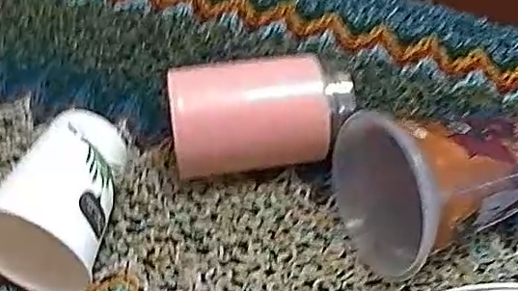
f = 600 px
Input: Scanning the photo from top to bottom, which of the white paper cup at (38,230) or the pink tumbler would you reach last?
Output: the white paper cup
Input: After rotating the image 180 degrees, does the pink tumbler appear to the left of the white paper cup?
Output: yes
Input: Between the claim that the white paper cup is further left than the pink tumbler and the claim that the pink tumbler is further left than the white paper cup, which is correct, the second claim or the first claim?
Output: the first claim
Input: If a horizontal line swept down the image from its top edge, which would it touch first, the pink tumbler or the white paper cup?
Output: the pink tumbler
